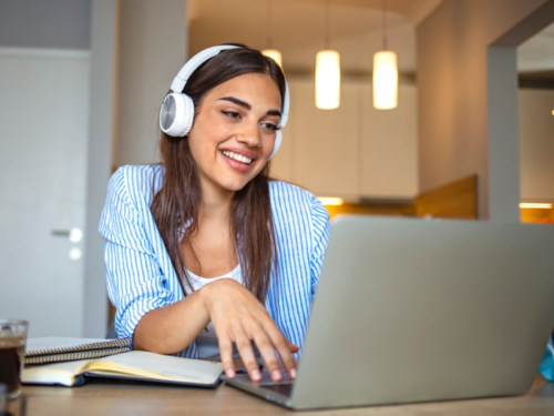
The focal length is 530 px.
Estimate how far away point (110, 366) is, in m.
0.637
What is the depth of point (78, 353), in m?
0.719
